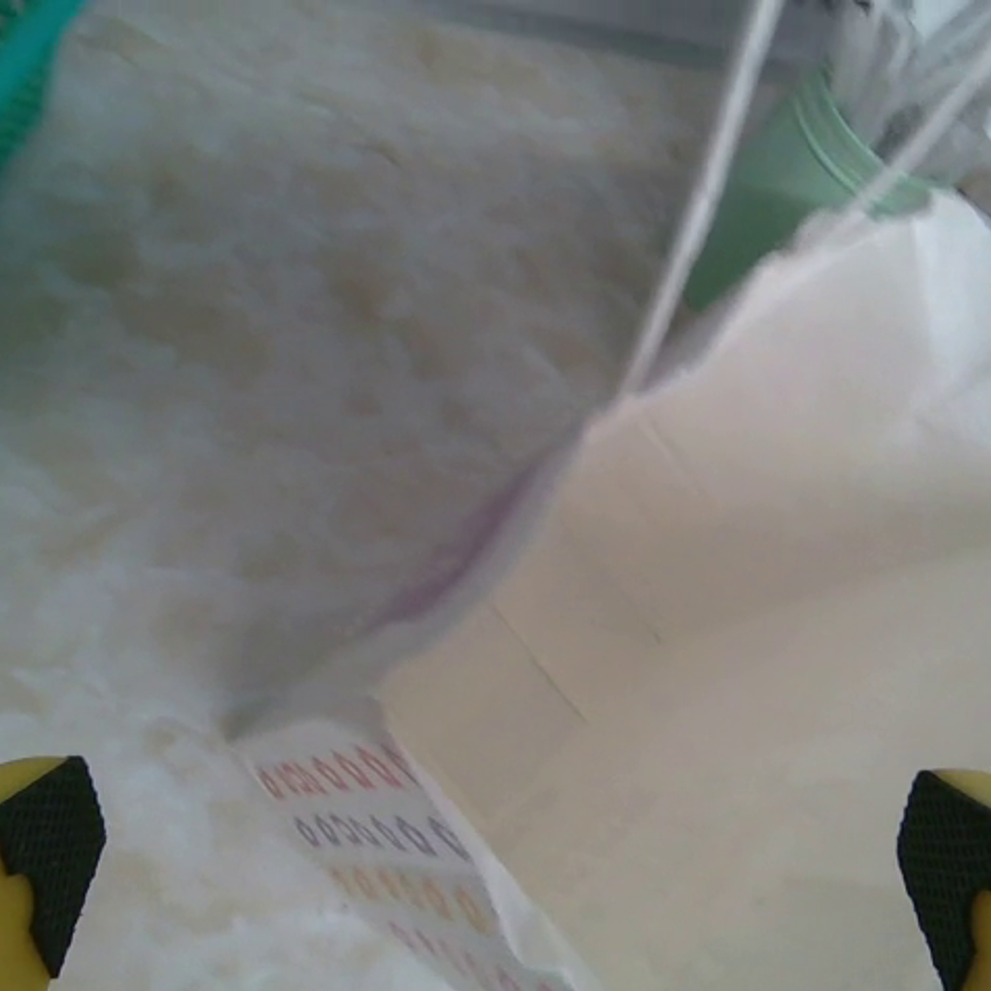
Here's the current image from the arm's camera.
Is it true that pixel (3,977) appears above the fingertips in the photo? No
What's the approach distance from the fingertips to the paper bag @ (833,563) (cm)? 20.7cm
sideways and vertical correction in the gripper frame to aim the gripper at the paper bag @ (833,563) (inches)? Right: 5.1in, down: 3.4in
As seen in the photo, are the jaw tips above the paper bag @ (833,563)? No
